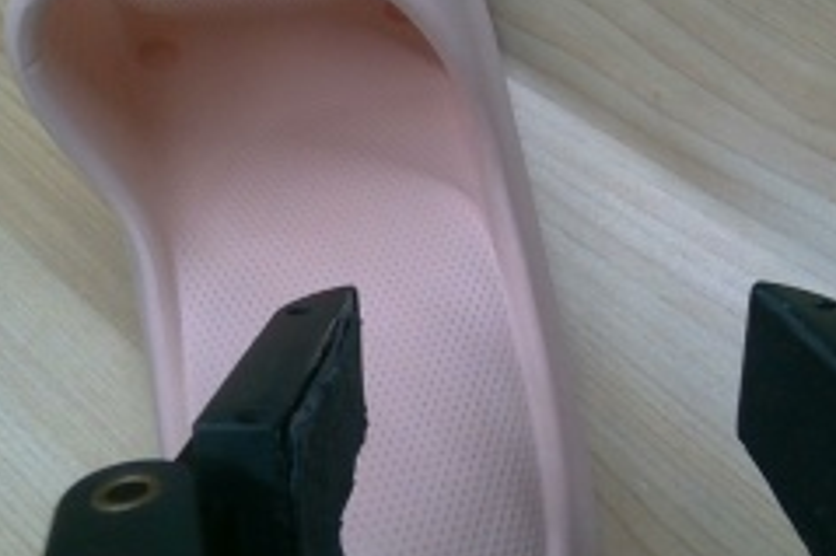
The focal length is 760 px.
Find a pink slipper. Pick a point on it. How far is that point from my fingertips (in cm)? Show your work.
Where the fingertips would meet: at (552, 330), depth ≈ 11.2 cm
Pink slipper: at (253, 50), depth ≈ 19.6 cm
Ahead = object depth - fingertip depth = 19.6 - 11.2 = 8.4 cm
Right of the fingertips ≈ -7.0 cm
Down from the fingertips ≈ -6.7 cm
Total distance = √(ahead² + right² + down²) = √(8.4² + (-7.0)² + (-6.7)²) = 12.8 cm
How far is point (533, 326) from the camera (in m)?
0.161
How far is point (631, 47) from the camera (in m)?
0.215
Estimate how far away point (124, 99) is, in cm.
17.1
